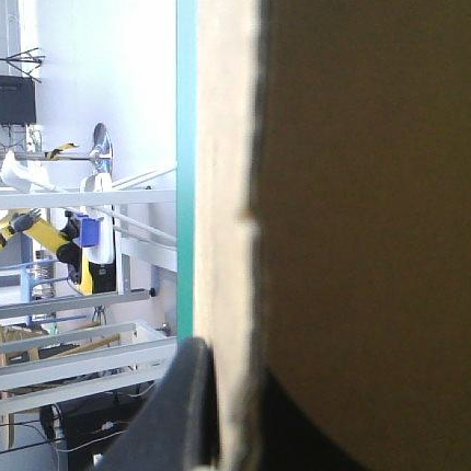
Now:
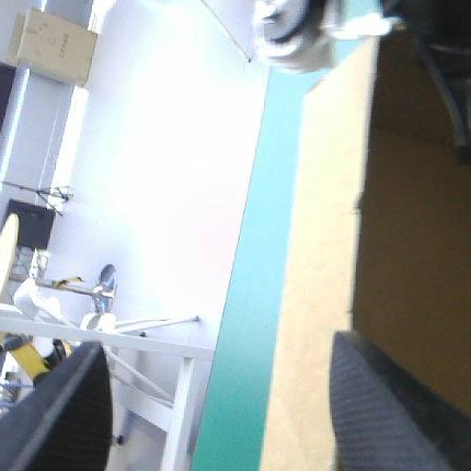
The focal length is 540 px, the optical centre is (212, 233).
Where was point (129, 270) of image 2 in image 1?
[121, 126]
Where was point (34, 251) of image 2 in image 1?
[25, 127]
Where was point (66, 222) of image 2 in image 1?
[47, 89]
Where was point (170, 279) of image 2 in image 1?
[162, 126]
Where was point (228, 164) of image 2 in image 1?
out of view
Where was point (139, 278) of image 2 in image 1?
[132, 132]
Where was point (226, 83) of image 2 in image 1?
out of view
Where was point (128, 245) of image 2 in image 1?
[114, 99]
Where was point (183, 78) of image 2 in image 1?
out of view
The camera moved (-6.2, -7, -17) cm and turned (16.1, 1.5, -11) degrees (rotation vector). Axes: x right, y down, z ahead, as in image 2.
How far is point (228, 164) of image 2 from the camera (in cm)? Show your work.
Same point in image 1: out of view, so can't triangulate
Depth by eye: about 281.8 cm
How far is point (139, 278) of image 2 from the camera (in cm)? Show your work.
Same point in image 1: (132, 132)
Lens distortion: small
Without the rotation = (132, 132) rotated by (-16.1, -1.5, 11) degrees = (125, 269)
Shift in x = 125 - 139 = -14 px
Pixels from centre = 125 - 212 = -87 px
Depth = (focal length * move right - pixels from centre * move ahead) / shift = (540 * (-6.2) - (-87) * (-17)) / (-14) = (-3348 - 1479) / (-14) = -4827 / (-14) = 344.8 cm
